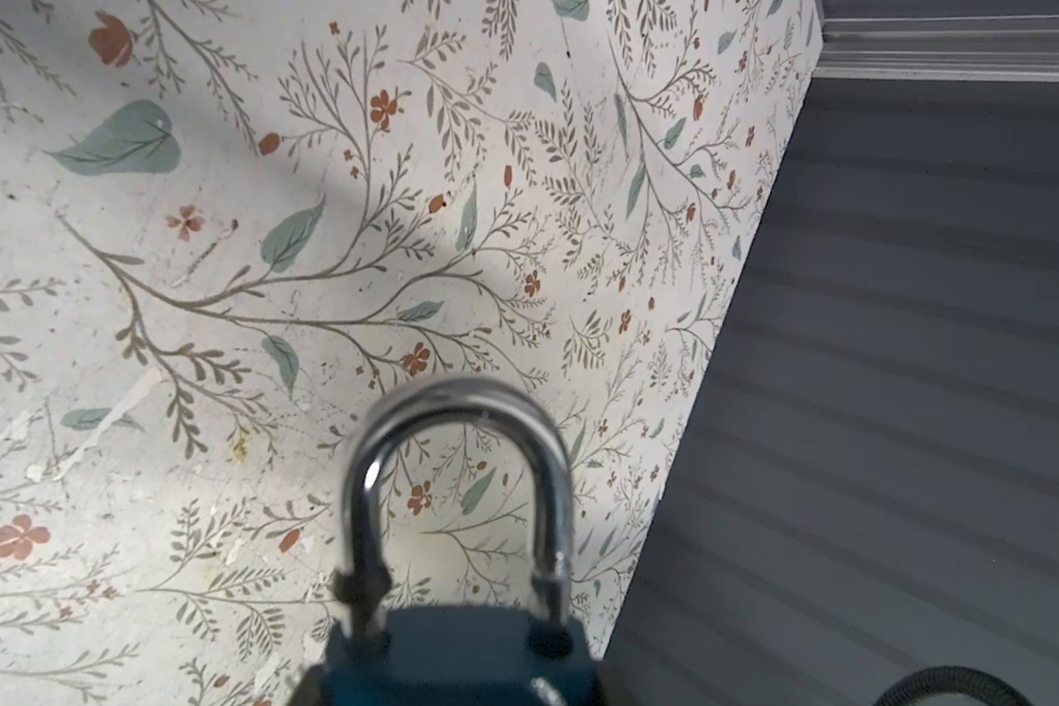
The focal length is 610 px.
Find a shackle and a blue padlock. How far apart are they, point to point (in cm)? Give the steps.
Shackle: pixel (419, 406), depth ~ 7.8 cm
Blue padlock: pixel (462, 691), depth ~ 7.7 cm
Difference across the image ~ 3.4 cm
Depth difference = 7.8 - 7.7 = 0.1 cm
Distance = sqrt(difference across the image**2 + depth difference**2) = sqrt(3.4**2 + 0.1**2) = 3.4 cm
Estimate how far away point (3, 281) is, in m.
0.161
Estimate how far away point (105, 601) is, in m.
0.207
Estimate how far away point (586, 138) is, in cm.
34.0
